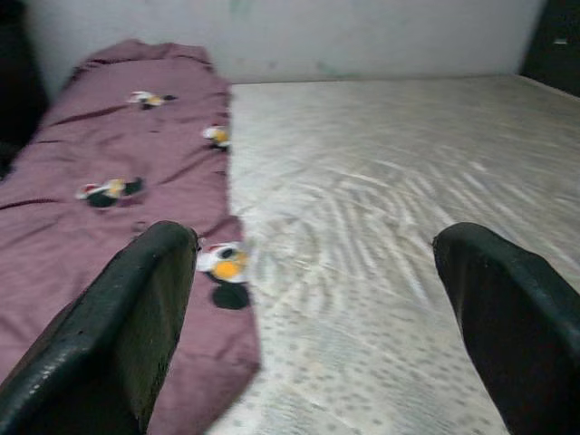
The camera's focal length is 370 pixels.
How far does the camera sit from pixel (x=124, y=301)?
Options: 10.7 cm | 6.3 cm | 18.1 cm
6.3 cm
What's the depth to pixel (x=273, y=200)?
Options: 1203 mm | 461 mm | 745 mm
745 mm
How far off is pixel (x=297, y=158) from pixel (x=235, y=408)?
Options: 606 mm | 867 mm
606 mm
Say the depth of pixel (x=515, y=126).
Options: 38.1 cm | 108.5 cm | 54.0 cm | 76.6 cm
108.5 cm
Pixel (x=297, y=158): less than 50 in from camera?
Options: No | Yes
Yes
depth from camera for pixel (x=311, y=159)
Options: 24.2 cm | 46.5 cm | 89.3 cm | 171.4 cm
89.3 cm
